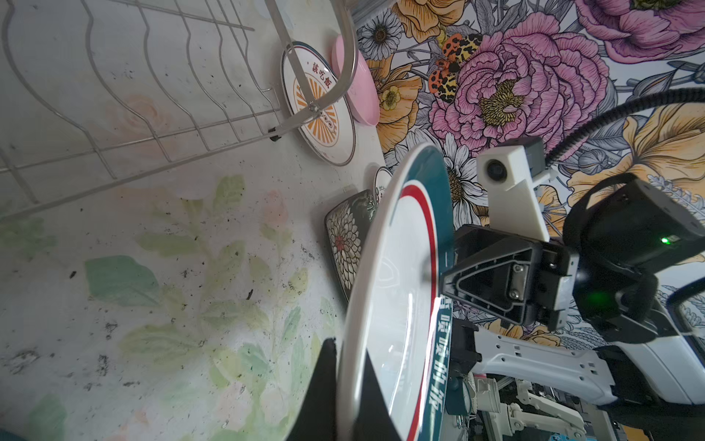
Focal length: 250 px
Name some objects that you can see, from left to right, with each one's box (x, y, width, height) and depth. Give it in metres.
metal wire dish rack: [0, 0, 357, 222]; 0.187 m
white plate with orange pattern: [282, 42, 74, 124]; 0.463 m
floral patterned cup: [325, 190, 51, 110]; 0.438 m
pink bowl: [331, 36, 49, 90]; 0.603 m

